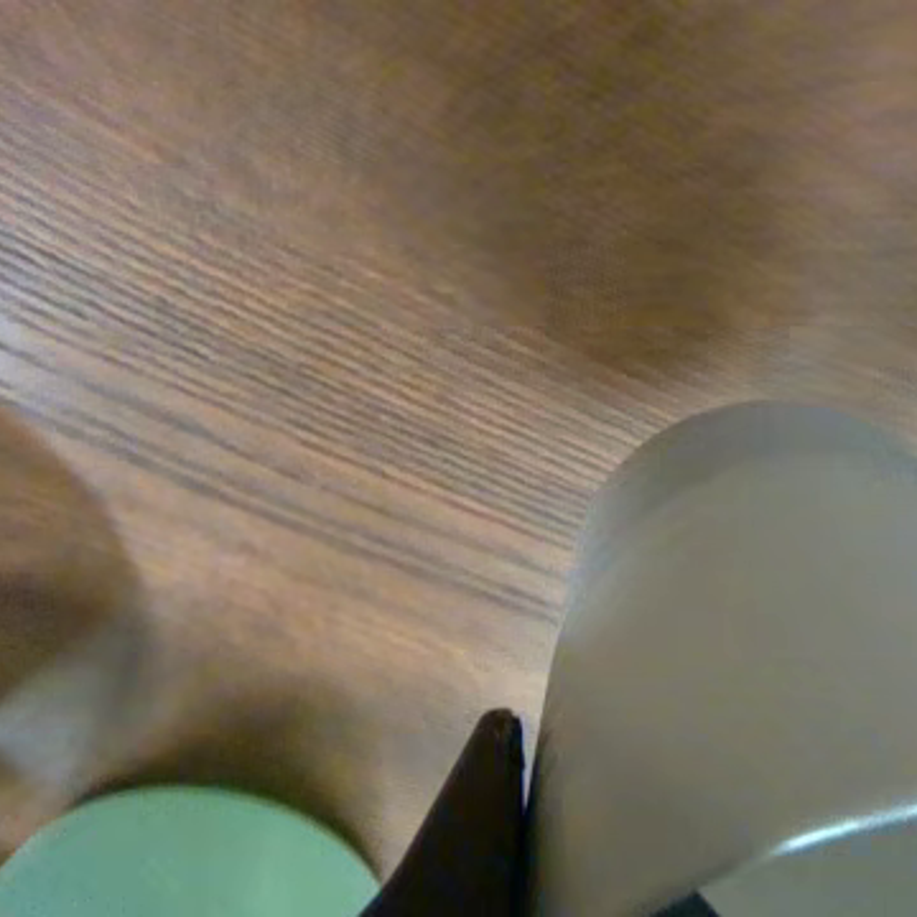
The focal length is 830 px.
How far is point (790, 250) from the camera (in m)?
0.150
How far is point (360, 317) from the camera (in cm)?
15.2
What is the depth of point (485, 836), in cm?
6.5
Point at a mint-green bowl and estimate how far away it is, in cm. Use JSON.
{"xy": [169, 852], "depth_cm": 18.0}
